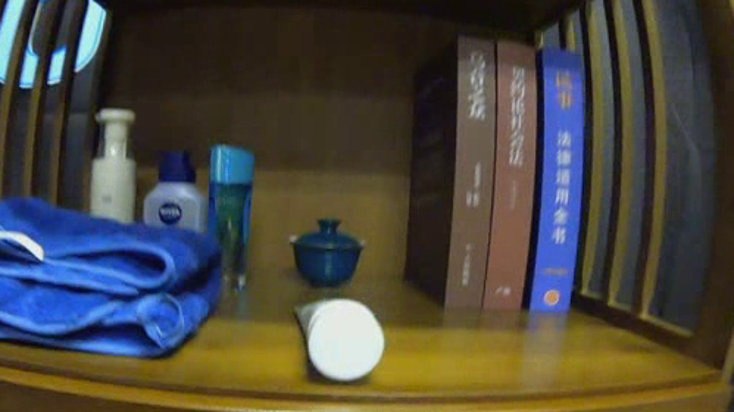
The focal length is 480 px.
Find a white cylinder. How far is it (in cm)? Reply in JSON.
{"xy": [341, 327], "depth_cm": 22.1}
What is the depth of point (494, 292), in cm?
39.7
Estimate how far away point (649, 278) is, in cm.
31.2
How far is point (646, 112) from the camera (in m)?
0.300
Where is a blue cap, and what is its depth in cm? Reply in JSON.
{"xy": [230, 162], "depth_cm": 39.0}
